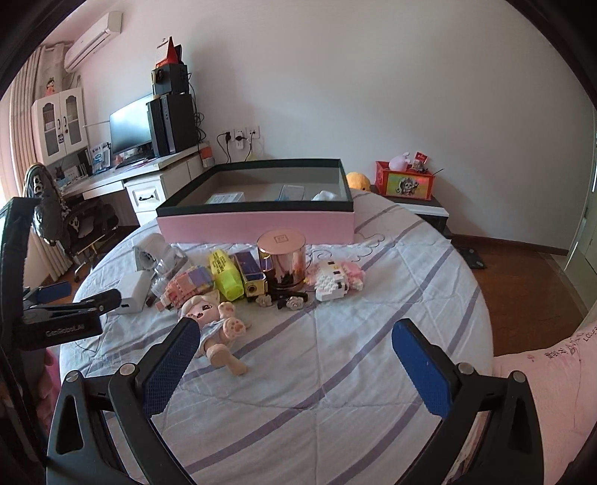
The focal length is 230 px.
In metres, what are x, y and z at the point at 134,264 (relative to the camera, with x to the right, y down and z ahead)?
(-0.226, 0.012, 0.270)

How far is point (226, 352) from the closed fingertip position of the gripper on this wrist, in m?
0.05

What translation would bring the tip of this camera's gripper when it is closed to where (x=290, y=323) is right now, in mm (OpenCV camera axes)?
(-4, 21, 62)

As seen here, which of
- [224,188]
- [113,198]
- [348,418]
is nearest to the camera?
[348,418]

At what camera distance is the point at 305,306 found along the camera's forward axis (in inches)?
8.11

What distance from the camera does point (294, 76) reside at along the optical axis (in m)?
1.03

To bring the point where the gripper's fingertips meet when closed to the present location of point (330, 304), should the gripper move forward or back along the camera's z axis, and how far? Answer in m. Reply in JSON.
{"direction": "forward", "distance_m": 0.075}

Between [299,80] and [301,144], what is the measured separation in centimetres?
41.3

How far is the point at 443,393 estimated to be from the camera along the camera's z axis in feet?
0.19

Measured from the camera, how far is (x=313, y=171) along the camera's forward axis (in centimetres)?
45.3

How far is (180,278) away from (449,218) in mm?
1748

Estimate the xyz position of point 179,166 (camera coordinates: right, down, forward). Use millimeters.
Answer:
(-627, -490, 1079)

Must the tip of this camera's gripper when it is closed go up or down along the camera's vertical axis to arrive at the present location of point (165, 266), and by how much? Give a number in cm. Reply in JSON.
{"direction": "up", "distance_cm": 2.5}

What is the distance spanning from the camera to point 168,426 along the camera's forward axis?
0.11 metres

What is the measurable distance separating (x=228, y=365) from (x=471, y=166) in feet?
5.71

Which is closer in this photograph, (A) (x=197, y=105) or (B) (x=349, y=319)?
(B) (x=349, y=319)

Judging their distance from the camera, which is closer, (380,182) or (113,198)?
(380,182)

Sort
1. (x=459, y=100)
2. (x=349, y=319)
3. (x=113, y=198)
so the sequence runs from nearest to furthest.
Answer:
1. (x=349, y=319)
2. (x=459, y=100)
3. (x=113, y=198)

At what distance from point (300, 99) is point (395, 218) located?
1170 millimetres

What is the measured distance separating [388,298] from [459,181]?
155.4 cm

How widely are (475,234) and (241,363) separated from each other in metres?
1.96

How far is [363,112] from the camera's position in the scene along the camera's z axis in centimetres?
111.1

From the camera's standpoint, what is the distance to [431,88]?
921mm

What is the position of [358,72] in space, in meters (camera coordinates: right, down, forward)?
(0.366, -1.052, 0.968)

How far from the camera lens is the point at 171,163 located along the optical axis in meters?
1.05

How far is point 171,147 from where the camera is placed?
1062mm
